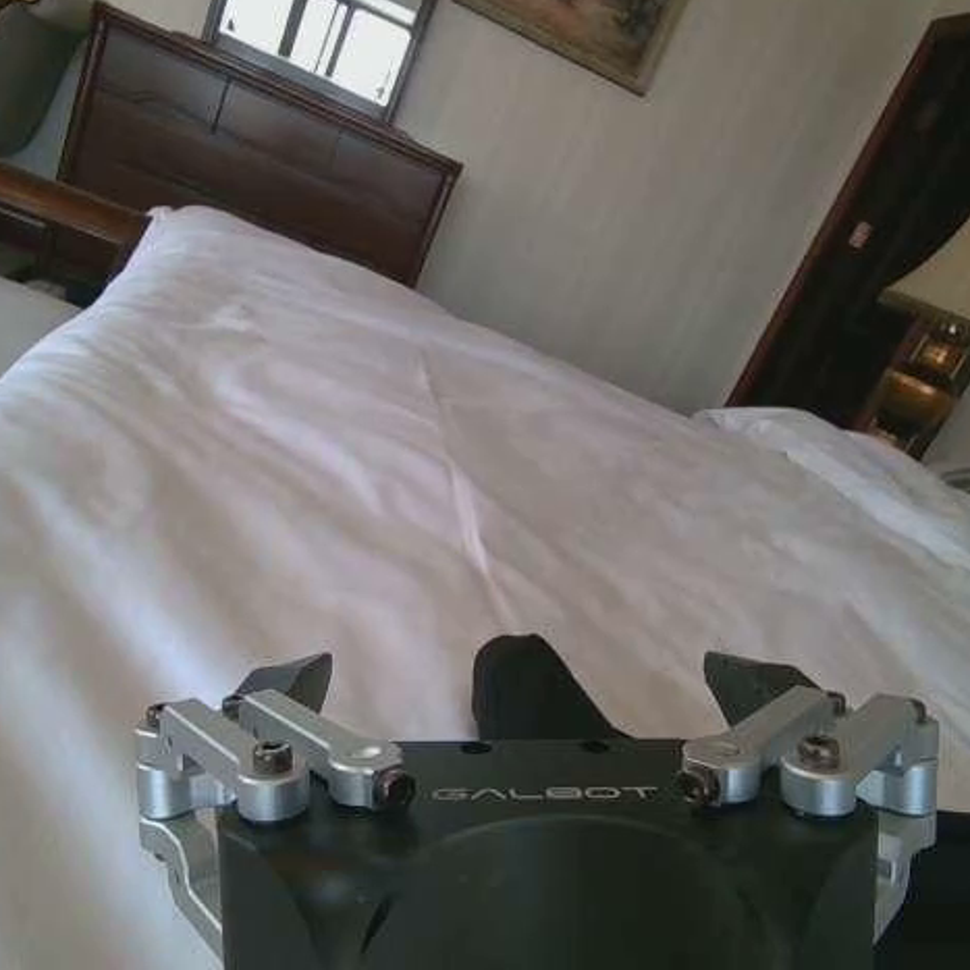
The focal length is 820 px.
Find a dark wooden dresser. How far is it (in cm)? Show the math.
Location: (177, 123)
Opposite edges: (79, 91), (434, 228)
Size in pixels = √((434 - 79)² + (228 - 91)²) = 381 px
Real size ≈ 112.4 cm
Depth = focal length · real size / size in pixels = 820 · 112.4 / 381 = 241.9 cm
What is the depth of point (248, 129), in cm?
250.7
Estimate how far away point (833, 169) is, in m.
3.354
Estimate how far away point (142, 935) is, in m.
0.205
